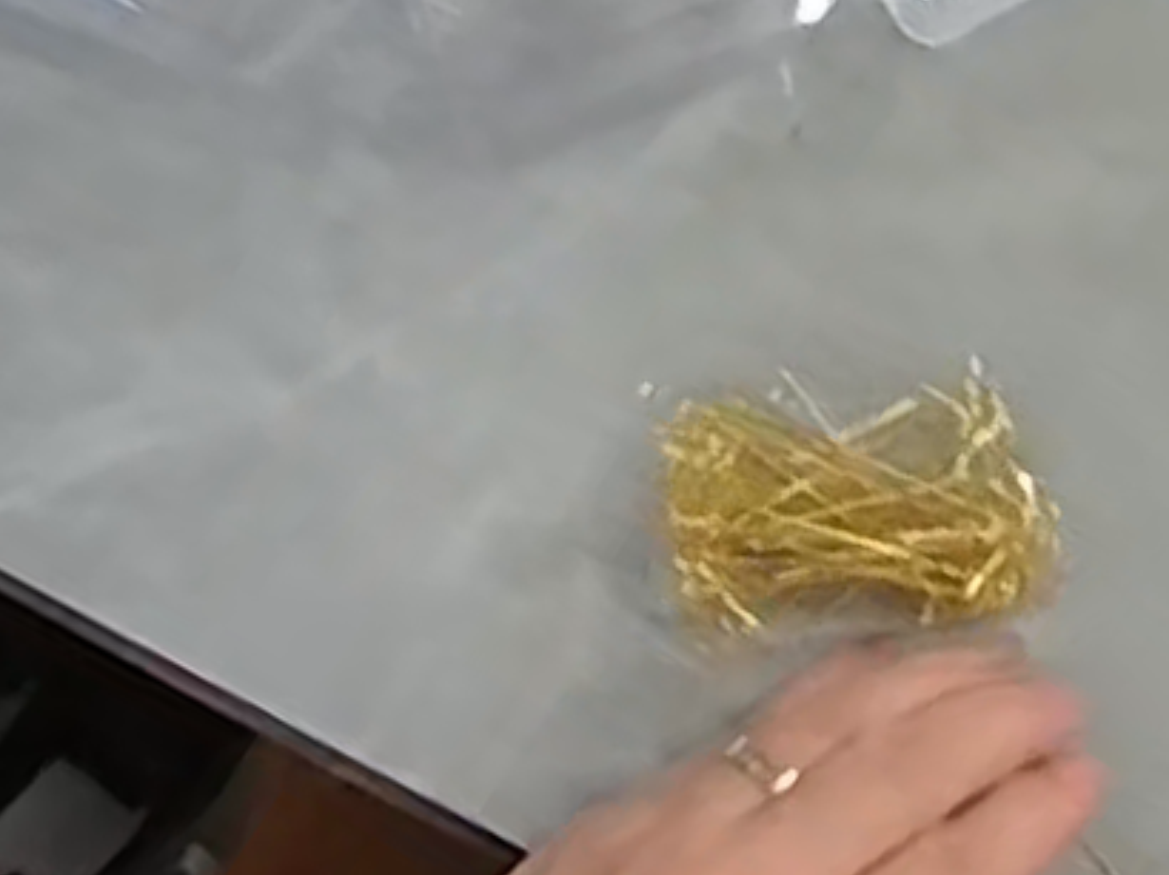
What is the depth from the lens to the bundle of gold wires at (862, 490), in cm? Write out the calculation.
Edge pixels: (660, 532), (1048, 492)
True span across the view ≈ 7.6 cm
Span in pixels = √((1048 - 660)² + (532 - 492)²) = 390 px
Focal length ≈ 1920 px
Depth = focal length · true span / span in pixels = 1920 · 7.6 / 390 = 37.4 cm
